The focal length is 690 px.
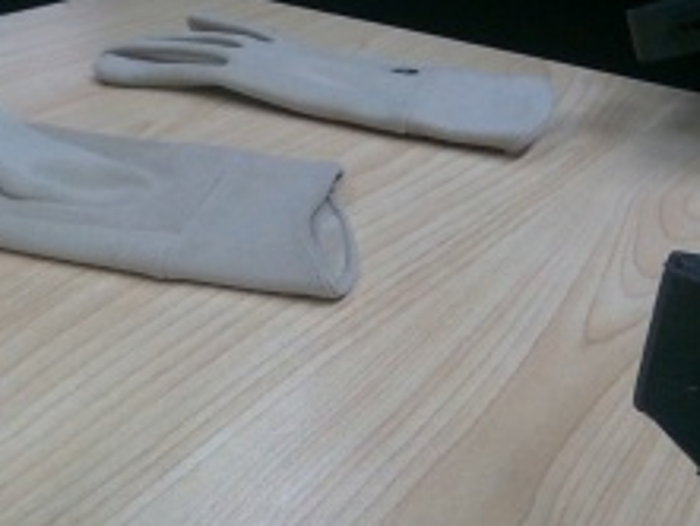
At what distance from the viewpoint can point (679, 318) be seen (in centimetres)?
9.4

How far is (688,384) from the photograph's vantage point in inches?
3.64

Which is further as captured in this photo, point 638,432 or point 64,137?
point 64,137

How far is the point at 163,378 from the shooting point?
0.186 meters

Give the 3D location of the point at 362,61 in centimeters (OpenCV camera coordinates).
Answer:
(0.5, -11.0, 37.7)

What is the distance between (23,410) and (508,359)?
13.4 cm

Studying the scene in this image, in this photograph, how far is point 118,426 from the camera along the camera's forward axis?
0.170 m

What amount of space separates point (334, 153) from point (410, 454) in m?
0.171

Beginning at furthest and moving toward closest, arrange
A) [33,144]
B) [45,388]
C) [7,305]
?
[33,144]
[7,305]
[45,388]

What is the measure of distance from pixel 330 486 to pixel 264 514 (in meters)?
0.017

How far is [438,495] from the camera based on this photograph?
16.3 cm

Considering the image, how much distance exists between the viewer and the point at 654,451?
18.0 cm

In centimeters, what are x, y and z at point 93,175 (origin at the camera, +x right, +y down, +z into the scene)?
(-10.8, -3.7, 27.5)

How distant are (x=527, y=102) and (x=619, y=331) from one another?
0.163m

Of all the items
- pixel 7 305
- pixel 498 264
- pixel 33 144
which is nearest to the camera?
pixel 7 305

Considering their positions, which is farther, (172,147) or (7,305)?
(172,147)

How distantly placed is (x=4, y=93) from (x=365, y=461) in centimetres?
30.5

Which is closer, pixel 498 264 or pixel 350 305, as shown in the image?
pixel 350 305

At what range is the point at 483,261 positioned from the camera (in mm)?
245

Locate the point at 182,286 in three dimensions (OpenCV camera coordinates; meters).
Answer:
(-0.056, 0.008, 0.222)

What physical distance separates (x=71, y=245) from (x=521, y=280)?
155 mm

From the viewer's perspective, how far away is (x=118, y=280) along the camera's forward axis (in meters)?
0.221

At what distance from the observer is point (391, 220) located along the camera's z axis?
26.5cm
